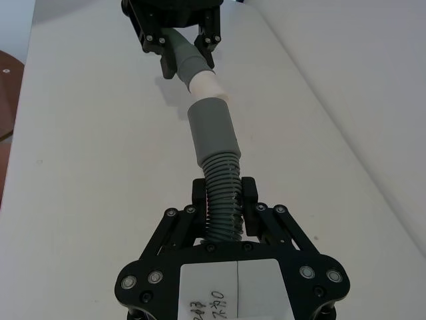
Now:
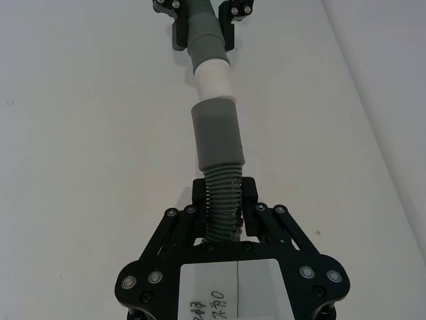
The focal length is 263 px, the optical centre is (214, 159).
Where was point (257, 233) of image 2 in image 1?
on the gripper
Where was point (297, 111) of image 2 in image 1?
[275, 137]
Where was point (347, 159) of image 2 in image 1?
[324, 171]
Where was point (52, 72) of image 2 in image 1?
[68, 133]
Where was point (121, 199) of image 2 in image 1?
[137, 227]
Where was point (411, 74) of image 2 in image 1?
[362, 94]
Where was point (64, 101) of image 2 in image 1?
[79, 155]
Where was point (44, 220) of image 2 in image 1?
[74, 254]
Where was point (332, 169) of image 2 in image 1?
[313, 180]
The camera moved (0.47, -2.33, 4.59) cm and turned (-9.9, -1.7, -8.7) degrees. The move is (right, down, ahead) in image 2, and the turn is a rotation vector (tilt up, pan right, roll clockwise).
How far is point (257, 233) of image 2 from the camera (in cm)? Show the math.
Same point in image 1: it moves with the camera, so can't triangulate
Estimated depth ≈ 15.0 cm
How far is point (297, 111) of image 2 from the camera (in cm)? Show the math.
Same point in image 1: (275, 137)
Lens distortion: small
Corrected for the turn = (275, 137) rotated by (9.9, 1.7, 8.7) degrees = (291, 101)
Disparity in y = 101 - 111 = -10 px
Pixels from centre = 101 - 159 = -58 px
Depth = (focal length · move down - pixels from centre · move ahead) / disparity = (263 · (-2.33) - (-58) · 4.59) / (-10) = (-612.79 - (-266.22)) / (-10) = -346.57 / (-10) = 34.7 cm
